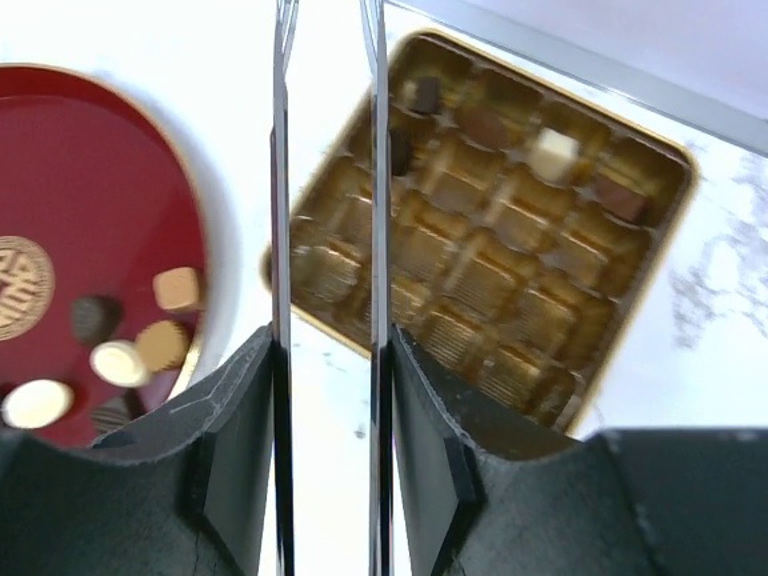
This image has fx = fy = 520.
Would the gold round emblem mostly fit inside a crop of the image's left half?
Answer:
Yes
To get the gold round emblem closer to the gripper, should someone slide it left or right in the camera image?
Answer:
Right
